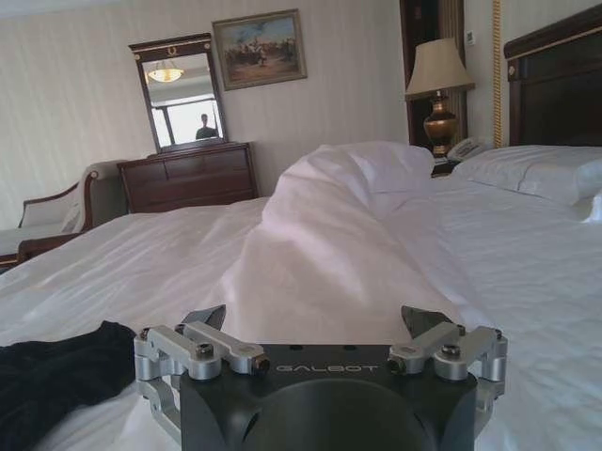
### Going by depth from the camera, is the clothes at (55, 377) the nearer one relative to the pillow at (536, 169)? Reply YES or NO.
YES

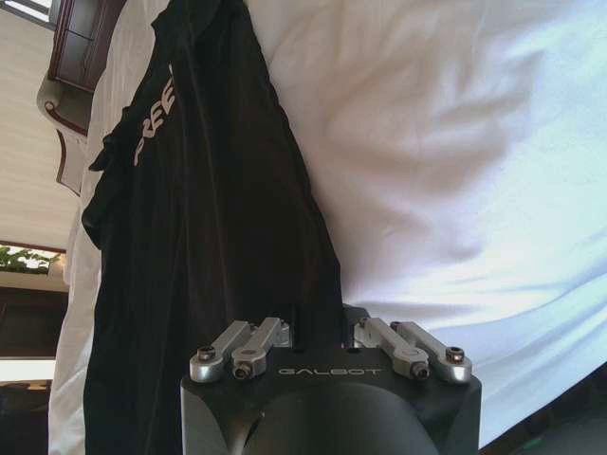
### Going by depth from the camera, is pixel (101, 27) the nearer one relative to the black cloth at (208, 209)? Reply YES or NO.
NO

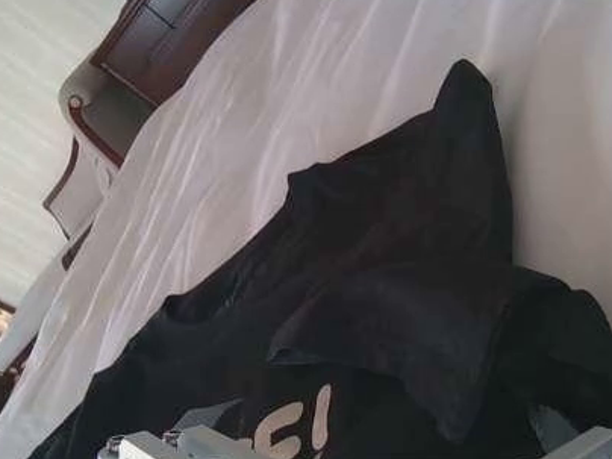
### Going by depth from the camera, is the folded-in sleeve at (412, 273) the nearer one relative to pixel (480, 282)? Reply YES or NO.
NO

